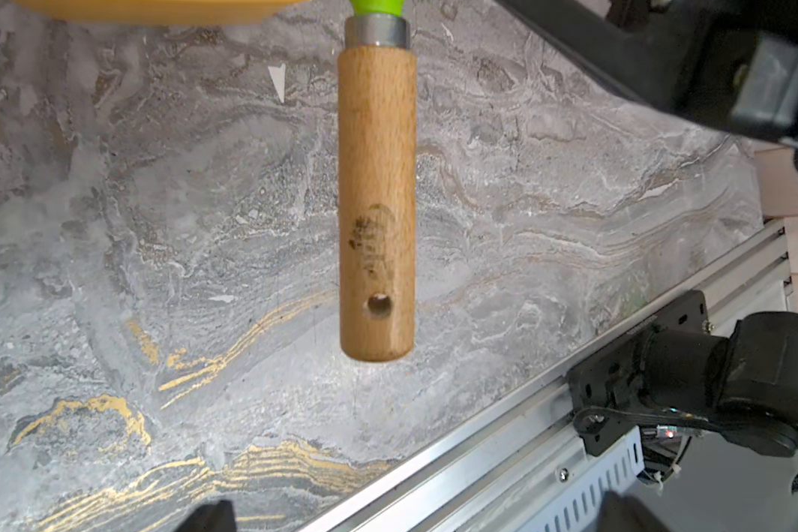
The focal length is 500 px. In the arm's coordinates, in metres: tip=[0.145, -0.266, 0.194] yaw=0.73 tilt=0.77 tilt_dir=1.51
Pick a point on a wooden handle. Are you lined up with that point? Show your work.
Wooden handle: pixel (375, 208)
Spot straight below the gripper: (205, 358)
Gap right in the picture ≈ 0.012 m
Gap up in the picture ≈ 0.058 m
Picture right, in the arm's axes = (cos(yaw), sin(yaw)) = (cos(0.73), sin(0.73)) = (0.745, 0.667)
Picture up, in the arm's axes = (-sin(yaw), cos(yaw)) = (-0.667, 0.745)
Move = gap right × picture right + gap up × picture up = 0.012 × (0.745, 0.667) + 0.058 × (-0.667, 0.745) = (-0.030, 0.051) m
Target = tip + move = (0.145, -0.266) + (-0.030, 0.051) = (0.115, -0.215) m
Distance to move = √((-0.030)² + 0.051²) = 0.059 m
Lined up (within 0.02 m)? 0.059 ≥ 0.02, so no
